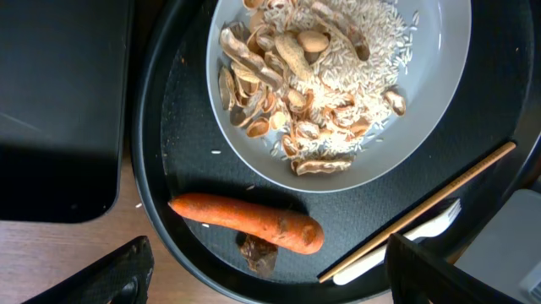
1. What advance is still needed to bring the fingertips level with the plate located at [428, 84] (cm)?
about 14.5 cm
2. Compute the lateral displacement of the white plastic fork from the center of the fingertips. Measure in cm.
17.3 cm right
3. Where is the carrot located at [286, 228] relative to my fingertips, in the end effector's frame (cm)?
1.3 cm right / 7.8 cm down / 9.9 cm forward
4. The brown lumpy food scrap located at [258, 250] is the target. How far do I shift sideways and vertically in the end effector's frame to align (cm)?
1.0 cm left / 10.5 cm down
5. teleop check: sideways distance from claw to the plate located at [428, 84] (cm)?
12.4 cm right
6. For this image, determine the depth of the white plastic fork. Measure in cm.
about 29.1 cm
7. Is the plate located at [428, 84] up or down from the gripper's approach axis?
up
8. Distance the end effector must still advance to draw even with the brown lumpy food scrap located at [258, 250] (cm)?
about 10.2 cm
